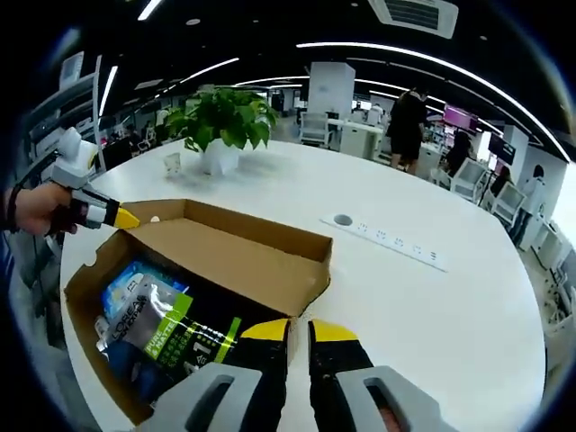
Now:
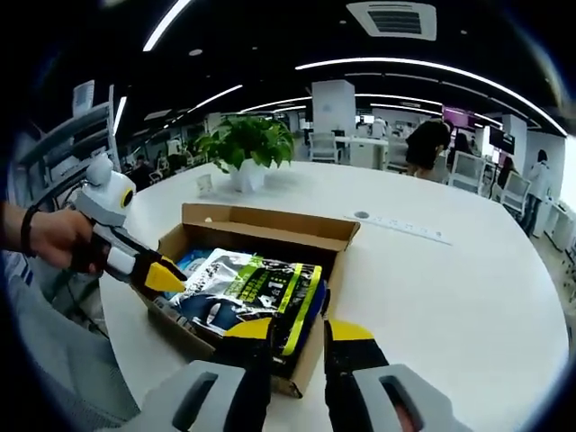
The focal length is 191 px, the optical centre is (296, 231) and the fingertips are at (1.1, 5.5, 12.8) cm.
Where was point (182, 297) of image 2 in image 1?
[110, 339]
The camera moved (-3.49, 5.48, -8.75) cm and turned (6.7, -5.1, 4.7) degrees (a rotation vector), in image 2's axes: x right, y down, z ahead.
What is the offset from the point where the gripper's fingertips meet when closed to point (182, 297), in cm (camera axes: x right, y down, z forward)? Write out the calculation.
Match in image 1: (110, 339)
Lens distortion: too large to triangulate
Depth by eye ≈ 18.6 cm
Right of the camera ≈ -13.5 cm
Down from the camera ≈ 7.8 cm
From the fingertips = (right, down, depth) - fingertips = (-13.5, 7.8, 18.6) - (1.1, 5.5, 12.8) = (-14.6, 2.3, 5.8) cm
Between the fingers? no
